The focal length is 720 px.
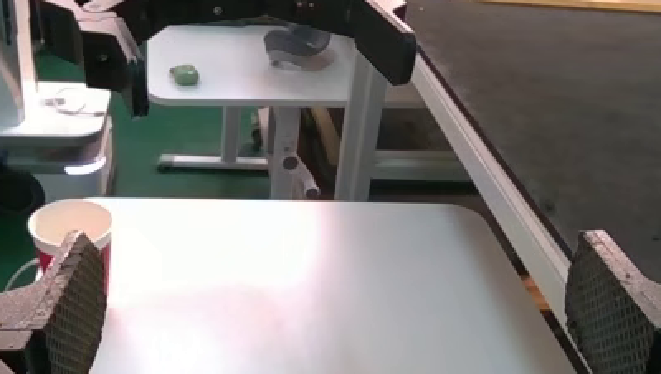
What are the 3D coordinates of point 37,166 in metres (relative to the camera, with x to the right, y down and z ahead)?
(-0.950, -0.067, 2.279)

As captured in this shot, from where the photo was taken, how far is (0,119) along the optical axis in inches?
86.94

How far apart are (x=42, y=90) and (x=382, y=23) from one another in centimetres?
241.6

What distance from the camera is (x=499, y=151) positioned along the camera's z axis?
2.378 feet

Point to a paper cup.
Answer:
(71,227)

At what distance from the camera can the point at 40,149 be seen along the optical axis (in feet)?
7.402

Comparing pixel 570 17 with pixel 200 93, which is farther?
pixel 200 93

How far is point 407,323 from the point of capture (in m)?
0.796

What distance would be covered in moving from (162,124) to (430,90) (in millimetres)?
2325

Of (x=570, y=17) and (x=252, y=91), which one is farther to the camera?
(x=252, y=91)

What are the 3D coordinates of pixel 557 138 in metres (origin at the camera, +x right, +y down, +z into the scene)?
(0.238, -0.051, 0.776)

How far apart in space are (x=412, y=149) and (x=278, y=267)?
2.059 feet

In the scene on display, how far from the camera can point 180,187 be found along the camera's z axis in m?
2.627

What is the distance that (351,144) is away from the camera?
1.303 meters

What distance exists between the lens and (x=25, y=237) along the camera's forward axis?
7.139ft

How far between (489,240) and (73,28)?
29.70 inches

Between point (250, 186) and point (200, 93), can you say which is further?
point (250, 186)

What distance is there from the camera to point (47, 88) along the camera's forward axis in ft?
8.231
